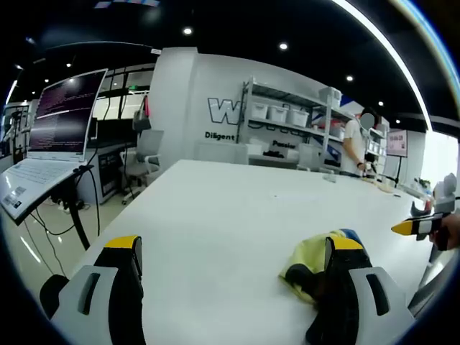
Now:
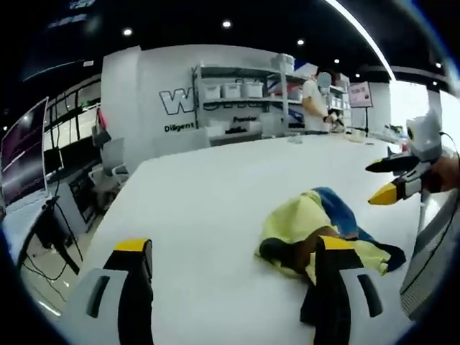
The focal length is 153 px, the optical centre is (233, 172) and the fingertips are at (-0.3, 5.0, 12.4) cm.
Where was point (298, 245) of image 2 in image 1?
[322, 274]
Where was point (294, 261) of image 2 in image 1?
[314, 288]
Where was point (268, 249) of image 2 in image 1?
[294, 273]
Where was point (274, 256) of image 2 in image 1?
[297, 281]
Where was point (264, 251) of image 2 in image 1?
[289, 275]
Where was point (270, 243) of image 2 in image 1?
[299, 268]
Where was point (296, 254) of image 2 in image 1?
[318, 283]
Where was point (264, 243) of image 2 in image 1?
[292, 267]
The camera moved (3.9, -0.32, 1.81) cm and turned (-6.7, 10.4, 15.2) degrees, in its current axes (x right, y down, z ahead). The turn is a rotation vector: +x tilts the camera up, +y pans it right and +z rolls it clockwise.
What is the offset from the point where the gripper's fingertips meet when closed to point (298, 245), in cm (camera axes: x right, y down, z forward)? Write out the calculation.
Match in image 1: (322, 274)
Lens distortion: too large to triangulate
Depth ≈ 15.4 cm
Right of the camera ≈ 7.8 cm
Down from the camera ≈ 8.6 cm
From the fingertips = (right, down, depth) - fingertips = (7.8, 8.6, 15.4) - (-0.3, 5.0, 12.4) = (8.1, 3.6, 3.0) cm
Between the fingers? no
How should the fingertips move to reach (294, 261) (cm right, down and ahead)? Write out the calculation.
Match in image 1: (314, 288)
Lens distortion: too large to triangulate
Depth ≈ 15.1 cm
Right of the camera ≈ 7.4 cm
Down from the camera ≈ 10.8 cm
From the fingertips = (right, down, depth) - fingertips = (7.4, 10.8, 15.1) - (-0.3, 5.0, 12.4) = (7.7, 5.8, 2.7) cm
Between the fingers? no
